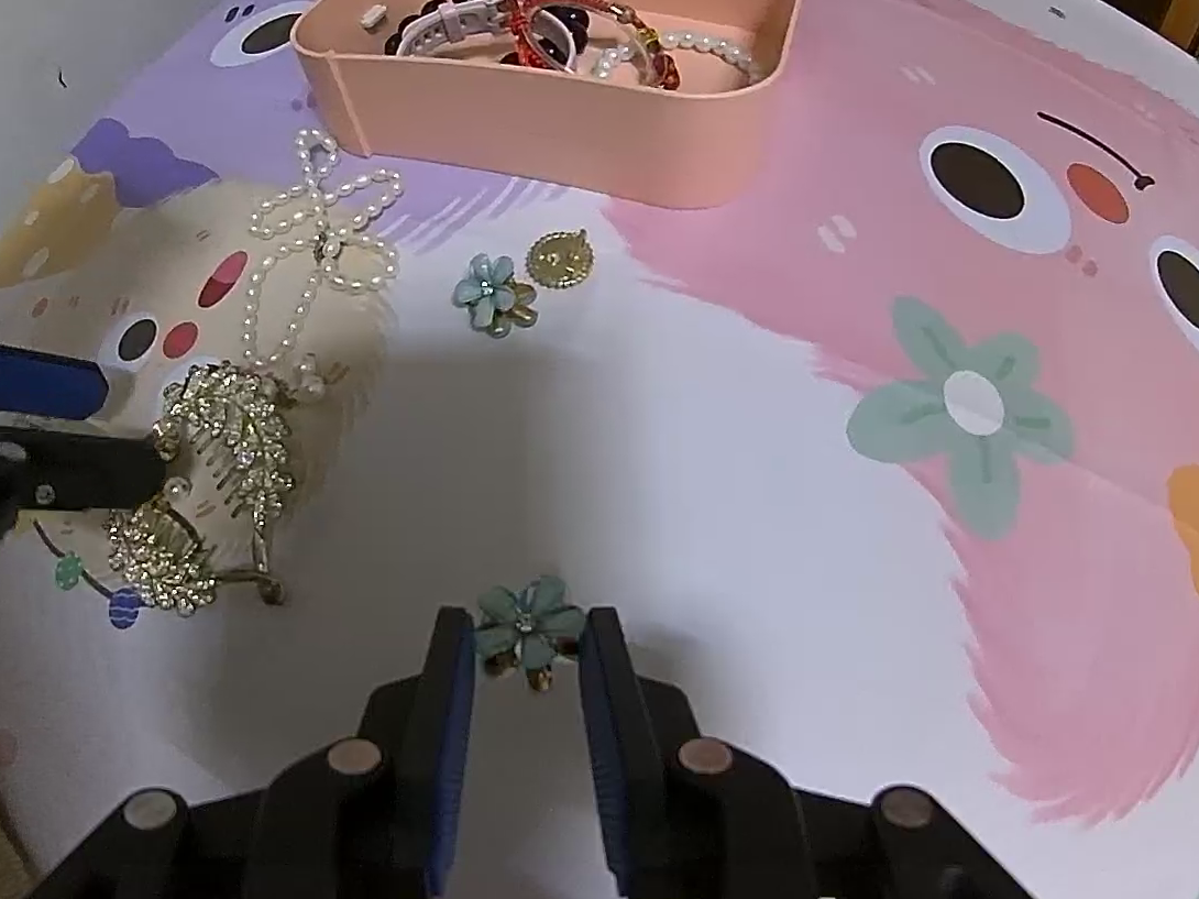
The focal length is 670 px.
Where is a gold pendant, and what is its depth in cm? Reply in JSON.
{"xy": [561, 259], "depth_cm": 19.7}
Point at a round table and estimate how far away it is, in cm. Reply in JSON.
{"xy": [743, 464], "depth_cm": 16.6}
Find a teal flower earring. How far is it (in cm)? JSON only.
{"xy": [528, 618], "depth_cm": 12.4}
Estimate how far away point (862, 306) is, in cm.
18.0
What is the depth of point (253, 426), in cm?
18.9
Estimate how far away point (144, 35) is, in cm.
67.3
